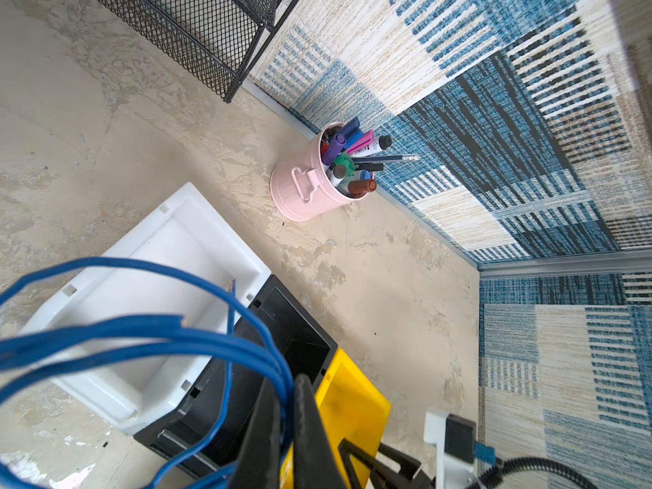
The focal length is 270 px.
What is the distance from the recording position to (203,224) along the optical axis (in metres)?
0.267

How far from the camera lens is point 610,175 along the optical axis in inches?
19.39

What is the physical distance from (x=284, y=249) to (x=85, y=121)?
271 mm

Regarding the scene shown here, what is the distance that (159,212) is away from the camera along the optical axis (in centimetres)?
22.5

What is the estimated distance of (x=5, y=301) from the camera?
0.201 m

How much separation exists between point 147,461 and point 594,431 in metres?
0.778

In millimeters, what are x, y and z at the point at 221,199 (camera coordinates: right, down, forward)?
(-139, -55, 344)

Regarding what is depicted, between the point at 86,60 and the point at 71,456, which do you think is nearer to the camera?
the point at 71,456

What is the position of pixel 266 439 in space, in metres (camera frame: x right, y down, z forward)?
(-0.015, 0.044, 0.066)

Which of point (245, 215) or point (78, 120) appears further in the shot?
point (245, 215)

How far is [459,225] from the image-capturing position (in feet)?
2.283

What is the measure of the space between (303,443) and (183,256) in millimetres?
285

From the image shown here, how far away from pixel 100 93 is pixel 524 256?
0.908 meters

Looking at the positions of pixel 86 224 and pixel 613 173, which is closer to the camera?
pixel 86 224

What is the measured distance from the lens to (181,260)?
299 millimetres

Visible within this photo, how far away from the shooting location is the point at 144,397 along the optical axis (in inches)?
9.53

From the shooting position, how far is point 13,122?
0.216 meters
